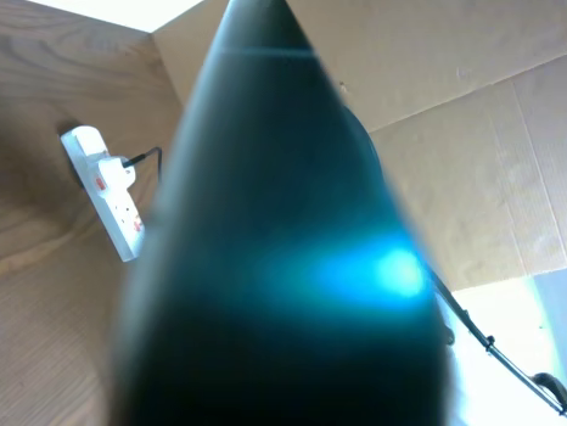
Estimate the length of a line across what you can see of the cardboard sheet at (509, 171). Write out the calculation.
Real span ≈ 40.2 cm
Edge pixels: (478, 91), (549, 270)
Apparent span = sqrt((549 - 478)^2 + (270 - 91)^2) = 193 px
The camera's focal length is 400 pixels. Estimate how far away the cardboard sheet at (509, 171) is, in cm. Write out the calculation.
Distance from the camera = focal length * real span / apparent span = 400 * 40.2 / 193 = 83.3 cm
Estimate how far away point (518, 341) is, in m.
3.39
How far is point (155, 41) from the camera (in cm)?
94.2
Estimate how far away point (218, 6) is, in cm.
87.2
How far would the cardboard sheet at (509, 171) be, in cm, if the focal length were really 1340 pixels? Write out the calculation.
Distance from the camera = focal length * real span / apparent span = 1340 * 40.2 / 193 = 279.1 cm
